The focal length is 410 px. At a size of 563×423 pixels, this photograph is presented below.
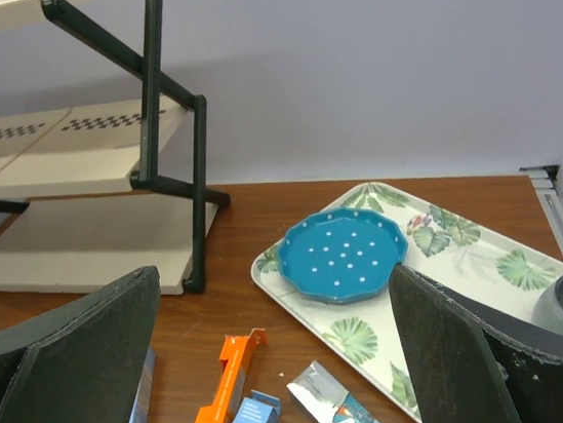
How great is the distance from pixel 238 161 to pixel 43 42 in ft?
1.45

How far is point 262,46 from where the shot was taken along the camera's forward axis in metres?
0.70

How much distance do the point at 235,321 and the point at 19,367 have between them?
0.53 metres

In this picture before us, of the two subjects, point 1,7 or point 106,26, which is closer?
point 1,7

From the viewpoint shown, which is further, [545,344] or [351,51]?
[351,51]

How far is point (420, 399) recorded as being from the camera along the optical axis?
0.12m

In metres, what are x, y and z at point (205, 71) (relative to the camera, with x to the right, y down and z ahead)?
(-0.140, -0.258, 0.749)

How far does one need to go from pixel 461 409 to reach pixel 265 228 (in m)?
0.64

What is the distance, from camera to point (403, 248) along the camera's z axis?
0.59 meters

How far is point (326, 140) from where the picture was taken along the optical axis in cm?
79.1

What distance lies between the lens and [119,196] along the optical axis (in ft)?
2.79

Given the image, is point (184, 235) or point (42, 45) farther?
point (42, 45)

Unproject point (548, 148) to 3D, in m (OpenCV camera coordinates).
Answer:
(0.475, -0.112, 0.721)

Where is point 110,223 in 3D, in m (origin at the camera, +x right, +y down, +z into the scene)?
(-0.335, 0.023, 0.782)

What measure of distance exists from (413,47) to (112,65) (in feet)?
1.83

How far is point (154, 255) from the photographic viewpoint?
68.7 centimetres

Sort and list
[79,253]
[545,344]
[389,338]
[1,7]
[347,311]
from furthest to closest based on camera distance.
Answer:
[79,253] > [347,311] > [389,338] > [1,7] > [545,344]

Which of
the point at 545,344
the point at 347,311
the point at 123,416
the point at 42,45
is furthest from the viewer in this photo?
the point at 42,45

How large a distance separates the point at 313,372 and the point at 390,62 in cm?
50.7

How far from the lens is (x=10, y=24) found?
0.38 meters

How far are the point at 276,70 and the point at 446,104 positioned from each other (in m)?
0.30

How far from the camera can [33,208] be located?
2.883ft

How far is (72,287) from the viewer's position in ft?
2.20
